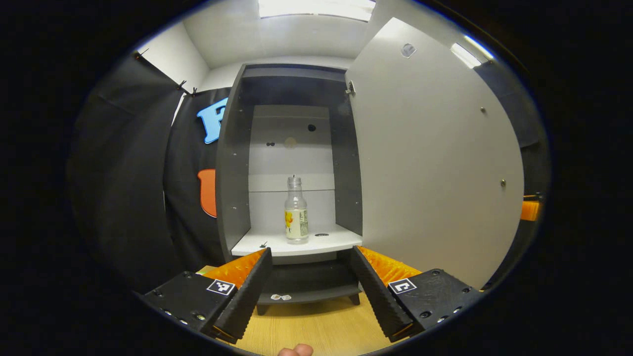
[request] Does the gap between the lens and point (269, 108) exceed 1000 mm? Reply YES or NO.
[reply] NO.
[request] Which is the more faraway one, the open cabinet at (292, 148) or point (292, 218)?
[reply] The open cabinet at (292, 148).
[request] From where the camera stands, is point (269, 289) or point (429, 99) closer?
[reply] Point (429, 99).
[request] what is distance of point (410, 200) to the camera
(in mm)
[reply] 218 mm.
